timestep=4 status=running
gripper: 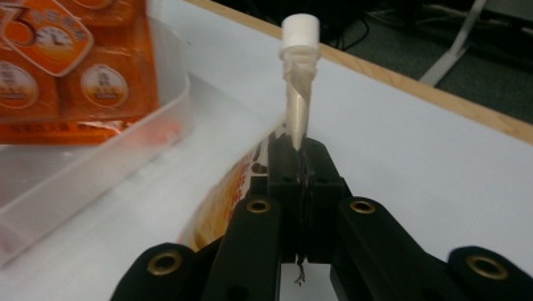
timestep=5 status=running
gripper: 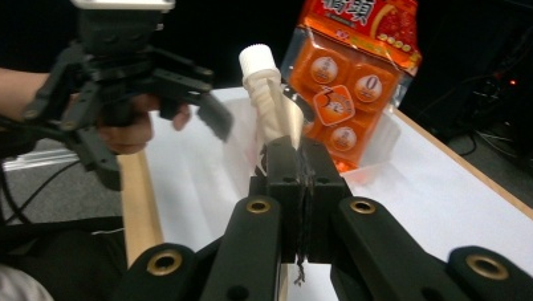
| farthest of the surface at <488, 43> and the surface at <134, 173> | the surface at <488, 43> |
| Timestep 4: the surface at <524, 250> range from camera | 20.1 cm |
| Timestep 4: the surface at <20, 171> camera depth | 25.5 cm |
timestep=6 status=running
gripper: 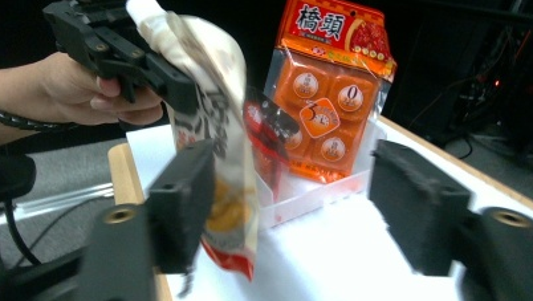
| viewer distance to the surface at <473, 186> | 46.3 cm |
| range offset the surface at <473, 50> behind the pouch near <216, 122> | 117.4 cm |
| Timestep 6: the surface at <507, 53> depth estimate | 165.5 cm |
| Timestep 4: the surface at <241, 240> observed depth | 6.2 cm |
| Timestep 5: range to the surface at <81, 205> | 109.5 cm |
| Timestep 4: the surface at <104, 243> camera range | 21.2 cm |
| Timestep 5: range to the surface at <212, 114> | 24.4 cm |
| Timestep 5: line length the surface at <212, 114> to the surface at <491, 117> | 211.7 cm |
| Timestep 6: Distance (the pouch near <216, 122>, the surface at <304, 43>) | 31.2 cm |
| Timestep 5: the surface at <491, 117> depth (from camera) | 178.5 cm |
